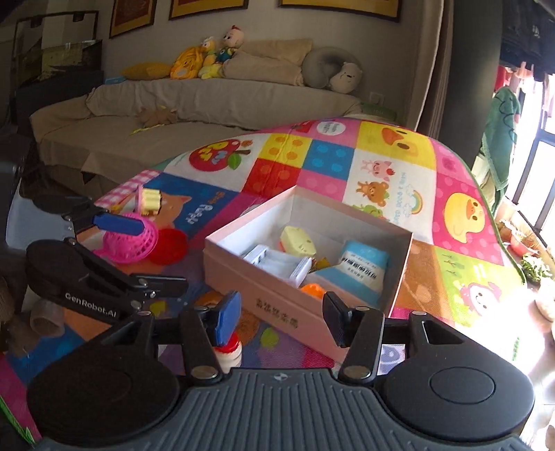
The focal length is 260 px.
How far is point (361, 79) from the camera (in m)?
1.17
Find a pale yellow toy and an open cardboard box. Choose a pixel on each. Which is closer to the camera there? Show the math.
Pale yellow toy: at (298, 241), depth ≈ 35.3 cm
Open cardboard box: at (277, 309), depth ≈ 24.6 cm
Depths: 24.6 < 35.3
Closer to the camera: open cardboard box
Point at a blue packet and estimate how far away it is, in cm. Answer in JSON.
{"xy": [363, 265], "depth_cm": 29.5}
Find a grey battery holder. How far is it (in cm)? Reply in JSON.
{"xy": [277, 262], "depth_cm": 32.7}
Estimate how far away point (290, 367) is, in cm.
22.9
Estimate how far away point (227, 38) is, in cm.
124.1
